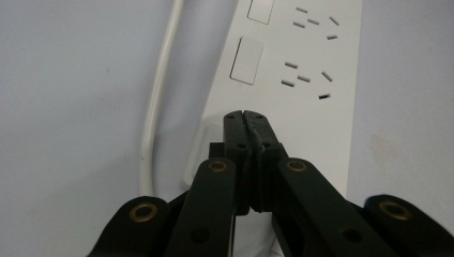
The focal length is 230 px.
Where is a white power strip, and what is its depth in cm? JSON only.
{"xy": [286, 77], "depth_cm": 13.6}
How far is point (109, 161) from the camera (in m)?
0.132
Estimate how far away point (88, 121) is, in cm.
13.5
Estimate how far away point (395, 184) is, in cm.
15.6
